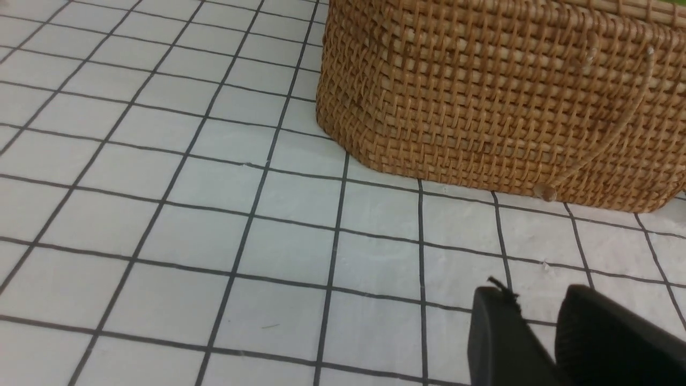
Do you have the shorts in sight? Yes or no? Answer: no
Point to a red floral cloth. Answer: I'd need a view that shows the red floral cloth, and this one doesn't.
